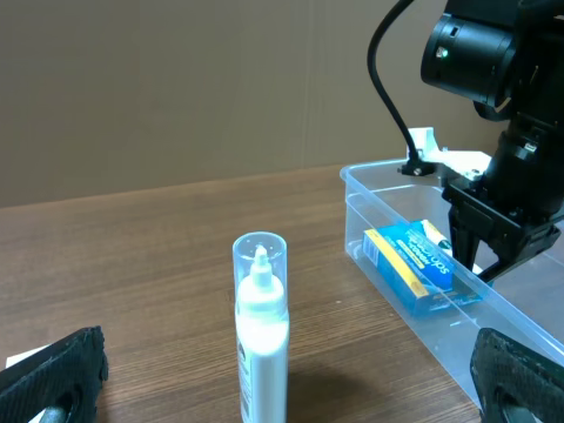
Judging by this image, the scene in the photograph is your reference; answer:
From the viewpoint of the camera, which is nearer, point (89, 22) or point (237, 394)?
point (237, 394)

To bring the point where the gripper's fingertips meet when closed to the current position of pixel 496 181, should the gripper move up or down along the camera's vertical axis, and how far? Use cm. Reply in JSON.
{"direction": "up", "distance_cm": 5.6}

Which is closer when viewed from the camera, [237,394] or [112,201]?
[237,394]

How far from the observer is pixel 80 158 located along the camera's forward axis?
547 millimetres

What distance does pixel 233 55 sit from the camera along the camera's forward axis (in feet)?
1.801

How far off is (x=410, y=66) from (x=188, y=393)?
1.979ft

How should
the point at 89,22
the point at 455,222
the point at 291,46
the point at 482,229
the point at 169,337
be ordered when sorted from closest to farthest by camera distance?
1. the point at 482,229
2. the point at 455,222
3. the point at 169,337
4. the point at 89,22
5. the point at 291,46

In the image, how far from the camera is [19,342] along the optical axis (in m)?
0.328

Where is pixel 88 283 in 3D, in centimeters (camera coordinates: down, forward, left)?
(7.5, 39.7, 19.9)

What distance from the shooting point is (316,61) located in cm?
59.2

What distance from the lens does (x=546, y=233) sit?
265 millimetres

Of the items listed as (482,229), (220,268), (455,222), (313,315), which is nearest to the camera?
(482,229)

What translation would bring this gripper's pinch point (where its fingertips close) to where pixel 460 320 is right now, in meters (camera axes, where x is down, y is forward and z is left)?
(0.043, 0.169, -0.124)

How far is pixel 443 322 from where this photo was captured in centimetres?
28.4

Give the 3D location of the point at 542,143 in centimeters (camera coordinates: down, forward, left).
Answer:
(-4.3, 23.9, -16.7)

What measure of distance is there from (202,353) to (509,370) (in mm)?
278

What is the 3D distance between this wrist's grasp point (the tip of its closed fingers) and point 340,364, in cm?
23.5

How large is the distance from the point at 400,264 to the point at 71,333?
0.962 ft

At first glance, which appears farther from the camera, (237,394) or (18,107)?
(18,107)

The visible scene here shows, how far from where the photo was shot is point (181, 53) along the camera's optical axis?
0.526 m

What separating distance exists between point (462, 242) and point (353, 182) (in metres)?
0.119

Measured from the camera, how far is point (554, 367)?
0.229ft

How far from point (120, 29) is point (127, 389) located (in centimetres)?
42.9

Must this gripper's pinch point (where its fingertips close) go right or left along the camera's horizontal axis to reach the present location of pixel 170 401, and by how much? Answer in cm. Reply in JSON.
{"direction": "left", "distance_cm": 8.2}

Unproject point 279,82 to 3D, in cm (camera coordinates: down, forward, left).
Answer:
(-19.8, 58.9, 0.4)

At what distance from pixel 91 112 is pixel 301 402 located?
460 millimetres

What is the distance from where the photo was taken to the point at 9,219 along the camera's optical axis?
20.29 inches
